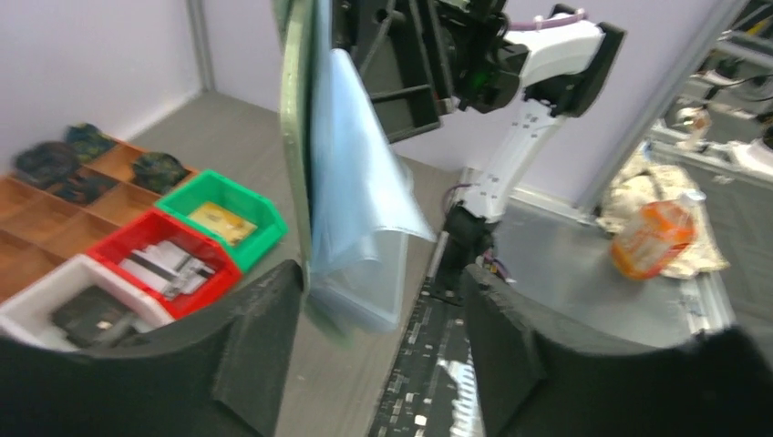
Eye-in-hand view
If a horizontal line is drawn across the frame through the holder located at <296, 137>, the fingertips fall below it.
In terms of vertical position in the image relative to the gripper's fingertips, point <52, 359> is further down.
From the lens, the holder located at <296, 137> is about 12.8 centimeters away.
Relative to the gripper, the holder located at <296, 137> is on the left.
